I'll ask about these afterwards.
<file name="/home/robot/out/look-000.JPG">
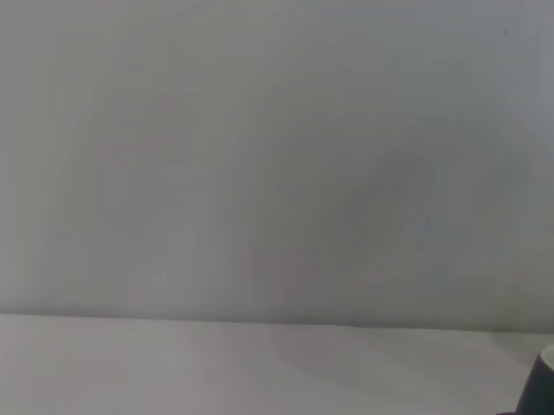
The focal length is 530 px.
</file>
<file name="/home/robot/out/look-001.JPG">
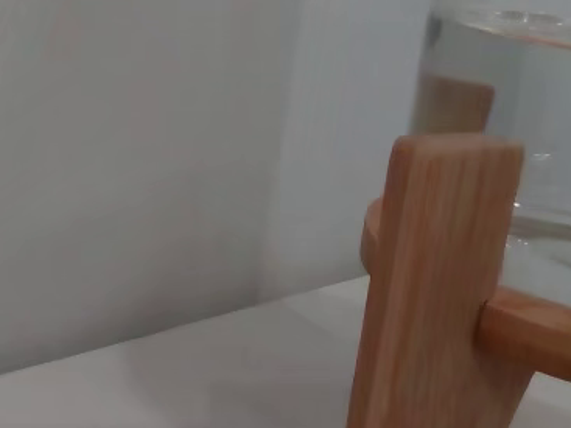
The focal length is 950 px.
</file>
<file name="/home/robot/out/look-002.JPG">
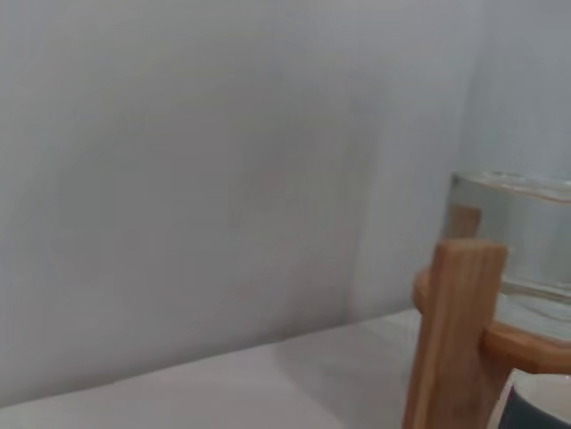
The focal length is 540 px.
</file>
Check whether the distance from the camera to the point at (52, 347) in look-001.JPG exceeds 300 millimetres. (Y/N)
Y
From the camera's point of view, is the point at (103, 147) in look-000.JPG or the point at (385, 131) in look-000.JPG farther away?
the point at (385, 131) in look-000.JPG
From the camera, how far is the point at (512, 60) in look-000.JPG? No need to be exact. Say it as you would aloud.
five hundred six millimetres
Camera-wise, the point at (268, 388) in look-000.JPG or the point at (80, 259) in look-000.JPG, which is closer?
the point at (268, 388) in look-000.JPG
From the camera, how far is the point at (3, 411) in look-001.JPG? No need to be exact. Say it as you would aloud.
three hundred forty-six millimetres
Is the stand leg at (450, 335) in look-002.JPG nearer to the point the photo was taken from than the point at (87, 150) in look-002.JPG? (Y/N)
Y
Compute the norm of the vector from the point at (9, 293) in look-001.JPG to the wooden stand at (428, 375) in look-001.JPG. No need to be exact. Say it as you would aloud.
two hundred eight millimetres
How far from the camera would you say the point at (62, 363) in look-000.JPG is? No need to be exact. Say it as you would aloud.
three hundred sixty-one millimetres
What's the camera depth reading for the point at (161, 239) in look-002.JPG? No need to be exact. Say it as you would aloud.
three hundred fifty-six millimetres
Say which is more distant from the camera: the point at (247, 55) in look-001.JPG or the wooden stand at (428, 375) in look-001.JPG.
the point at (247, 55) in look-001.JPG
